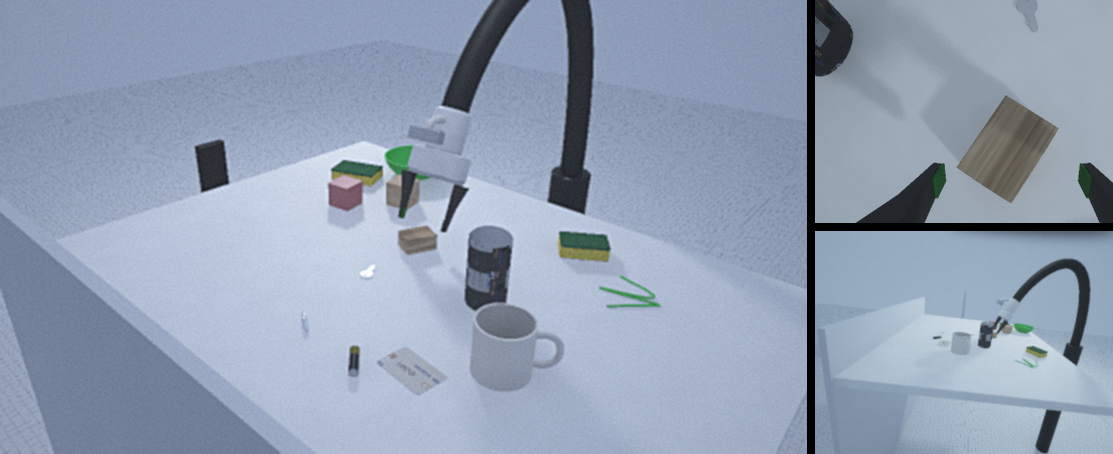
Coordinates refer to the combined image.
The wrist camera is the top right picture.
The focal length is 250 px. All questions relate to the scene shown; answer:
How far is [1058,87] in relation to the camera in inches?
7.70

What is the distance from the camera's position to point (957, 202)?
0.623 ft

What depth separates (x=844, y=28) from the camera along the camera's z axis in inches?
8.54

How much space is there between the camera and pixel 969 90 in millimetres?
207

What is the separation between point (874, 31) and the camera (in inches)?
9.27

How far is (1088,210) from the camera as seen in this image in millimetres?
171

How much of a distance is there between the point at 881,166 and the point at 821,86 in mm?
105

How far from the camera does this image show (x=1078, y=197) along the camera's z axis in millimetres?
175

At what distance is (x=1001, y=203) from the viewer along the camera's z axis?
0.184 metres

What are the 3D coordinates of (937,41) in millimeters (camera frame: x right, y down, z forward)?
(-25, -62, 221)

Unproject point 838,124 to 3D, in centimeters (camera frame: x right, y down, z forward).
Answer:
(-11.8, 1.4, 22.0)

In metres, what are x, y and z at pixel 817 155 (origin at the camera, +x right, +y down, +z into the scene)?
(-0.142, 0.044, 0.217)

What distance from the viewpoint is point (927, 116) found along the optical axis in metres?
0.208
